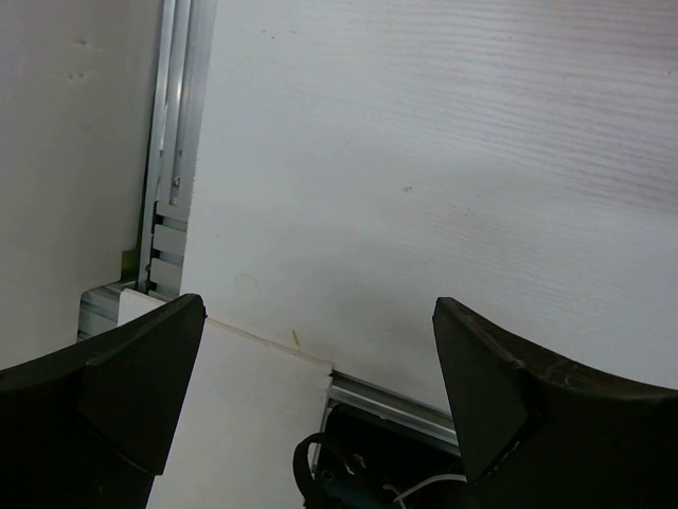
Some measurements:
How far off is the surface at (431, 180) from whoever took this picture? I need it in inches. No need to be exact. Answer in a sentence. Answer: From the lens, the surface at (431, 180) is about 10 inches away.
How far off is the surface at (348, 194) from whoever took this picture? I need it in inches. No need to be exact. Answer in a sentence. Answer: From the lens, the surface at (348, 194) is about 11 inches away.
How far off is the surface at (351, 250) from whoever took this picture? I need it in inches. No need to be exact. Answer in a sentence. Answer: From the lens, the surface at (351, 250) is about 11 inches away.
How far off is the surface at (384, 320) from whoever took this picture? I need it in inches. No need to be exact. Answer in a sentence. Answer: From the lens, the surface at (384, 320) is about 11 inches away.
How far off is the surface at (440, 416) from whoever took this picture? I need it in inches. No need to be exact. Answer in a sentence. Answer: From the lens, the surface at (440, 416) is about 11 inches away.
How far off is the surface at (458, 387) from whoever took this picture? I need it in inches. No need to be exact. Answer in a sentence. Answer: From the lens, the surface at (458, 387) is about 5 inches away.
